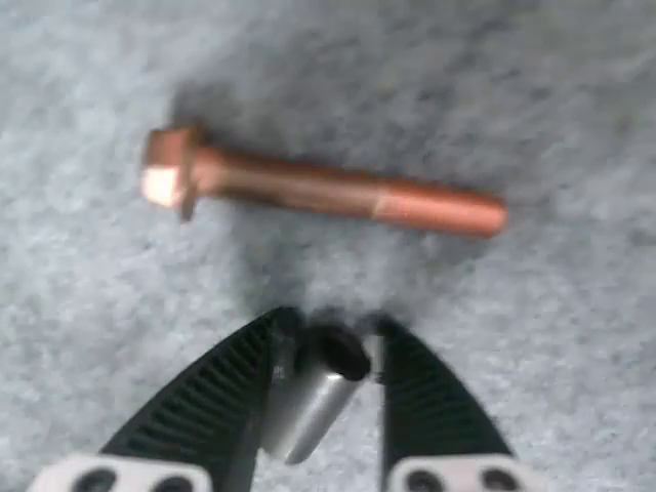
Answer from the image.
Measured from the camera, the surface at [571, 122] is 10 centimetres away.
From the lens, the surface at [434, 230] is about 10 centimetres away.
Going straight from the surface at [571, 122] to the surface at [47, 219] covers 11 centimetres.
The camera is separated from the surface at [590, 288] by 12 centimetres.
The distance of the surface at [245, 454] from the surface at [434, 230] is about 6 centimetres.
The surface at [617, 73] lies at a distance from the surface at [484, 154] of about 3 centimetres.
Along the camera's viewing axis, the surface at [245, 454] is 9 centimetres out.
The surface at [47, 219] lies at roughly 10 centimetres from the camera.
